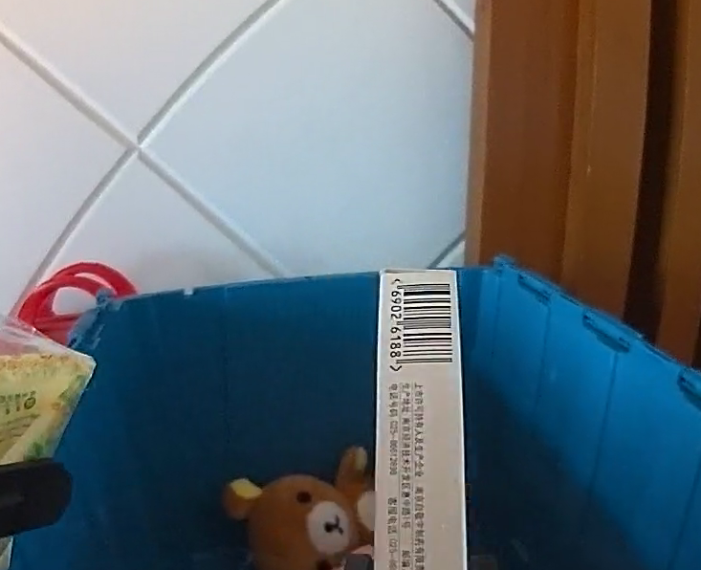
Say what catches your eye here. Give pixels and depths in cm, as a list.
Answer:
- brown bear plush (309, 522): 47.7 cm
- white carton (421, 436): 10.5 cm

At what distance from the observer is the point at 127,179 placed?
2.343ft

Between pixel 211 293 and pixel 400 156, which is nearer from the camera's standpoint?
pixel 211 293

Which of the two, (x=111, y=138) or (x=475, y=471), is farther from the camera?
(x=111, y=138)

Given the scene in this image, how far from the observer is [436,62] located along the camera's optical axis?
0.74 metres

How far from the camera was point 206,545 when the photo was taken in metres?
0.56

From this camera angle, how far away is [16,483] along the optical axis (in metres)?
0.12

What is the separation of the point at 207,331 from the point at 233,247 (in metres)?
0.24

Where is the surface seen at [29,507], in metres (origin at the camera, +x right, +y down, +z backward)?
(-0.079, 0.048, -0.120)

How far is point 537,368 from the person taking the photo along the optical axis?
462 millimetres

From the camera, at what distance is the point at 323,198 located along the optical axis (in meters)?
0.76

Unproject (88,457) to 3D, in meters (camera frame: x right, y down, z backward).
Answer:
(-0.170, 0.101, -0.340)

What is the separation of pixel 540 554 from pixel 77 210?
2.192ft

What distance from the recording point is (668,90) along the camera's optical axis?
65.6 cm

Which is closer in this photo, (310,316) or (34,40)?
(310,316)

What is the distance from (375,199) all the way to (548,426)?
0.42 m

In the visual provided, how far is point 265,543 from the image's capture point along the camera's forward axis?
1.595 feet

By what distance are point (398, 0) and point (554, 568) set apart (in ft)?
2.22
